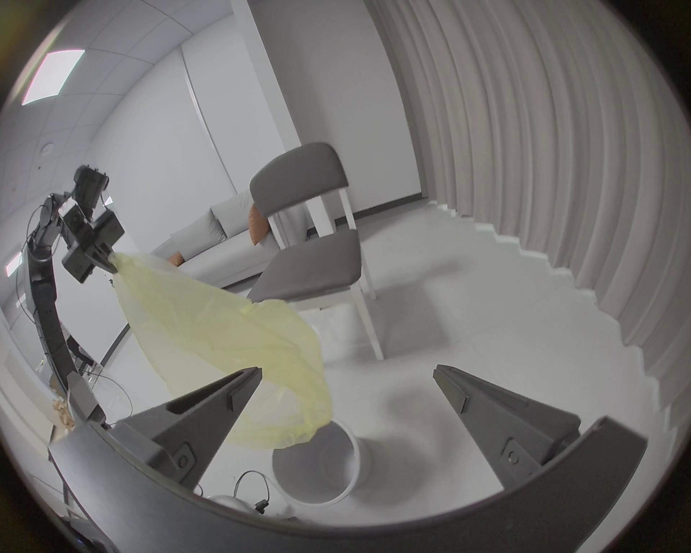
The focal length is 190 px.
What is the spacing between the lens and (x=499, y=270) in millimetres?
833

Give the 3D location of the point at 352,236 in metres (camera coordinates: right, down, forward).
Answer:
(0.028, -0.145, 0.665)

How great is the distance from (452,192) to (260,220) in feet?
5.272

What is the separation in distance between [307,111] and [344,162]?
664mm

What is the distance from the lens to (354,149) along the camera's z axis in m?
1.719

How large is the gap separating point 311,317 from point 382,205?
1.627 metres

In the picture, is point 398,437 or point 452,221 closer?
point 398,437

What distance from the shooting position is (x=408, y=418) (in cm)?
49.9

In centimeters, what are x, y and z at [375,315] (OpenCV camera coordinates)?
(15.2, 19.6, 91.1)

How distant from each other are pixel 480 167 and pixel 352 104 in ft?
4.576

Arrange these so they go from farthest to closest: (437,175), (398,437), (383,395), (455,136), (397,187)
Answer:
1. (397,187)
2. (437,175)
3. (455,136)
4. (383,395)
5. (398,437)

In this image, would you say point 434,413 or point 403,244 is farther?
point 403,244

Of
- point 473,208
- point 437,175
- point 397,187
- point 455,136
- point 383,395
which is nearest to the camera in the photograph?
point 383,395

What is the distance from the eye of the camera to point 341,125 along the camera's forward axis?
1575 millimetres

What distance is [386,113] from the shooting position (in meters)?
1.507

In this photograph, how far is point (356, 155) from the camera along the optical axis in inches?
69.15

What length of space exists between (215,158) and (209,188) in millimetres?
354

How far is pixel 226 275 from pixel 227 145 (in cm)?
141.3

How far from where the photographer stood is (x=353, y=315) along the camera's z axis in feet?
3.158

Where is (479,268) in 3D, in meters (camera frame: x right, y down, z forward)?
(0.762, -0.049, 0.910)

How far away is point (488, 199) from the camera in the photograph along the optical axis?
1.055 metres

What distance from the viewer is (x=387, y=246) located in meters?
1.417
